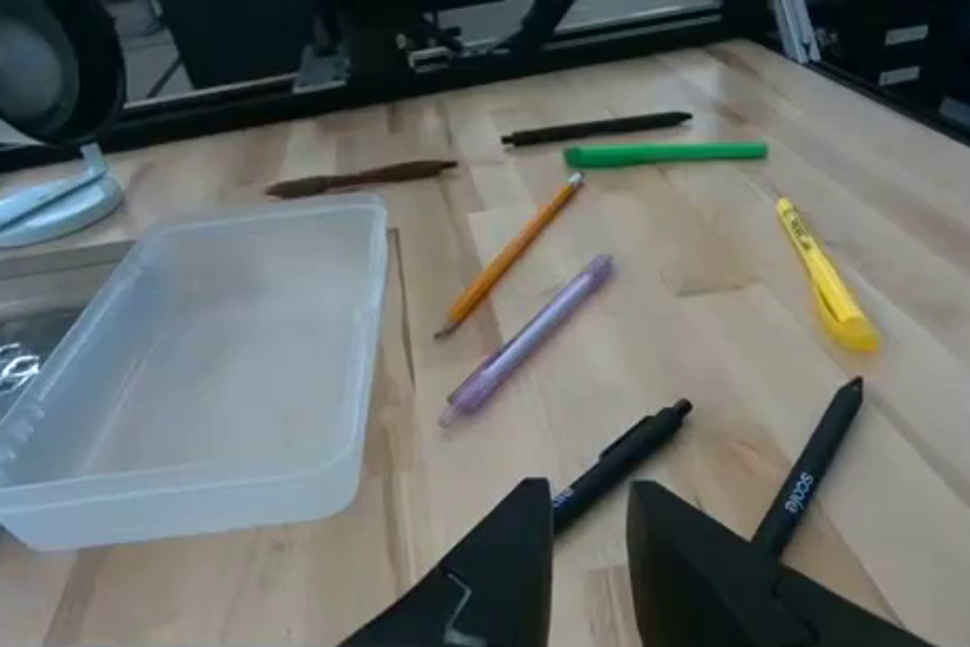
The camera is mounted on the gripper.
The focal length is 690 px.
Moving straight at a fixed speed, which of the green pen at (589, 158) or the yellow marker at (847, 325) would take the camera more seconds to touch?
The green pen.
Suppose a bug flipped the camera feed horizontally. Would the yellow marker at (847, 325) then show up to the right or left of the lilac pen at (504, 361)?
Left.
To bring the yellow marker at (847, 325) to the middle of the view, should the image content be dragged right or left?
Left.
If the photo were a map with north at the top, would the yellow marker at (847, 325) be north of the green pen at (589, 158)?
No.
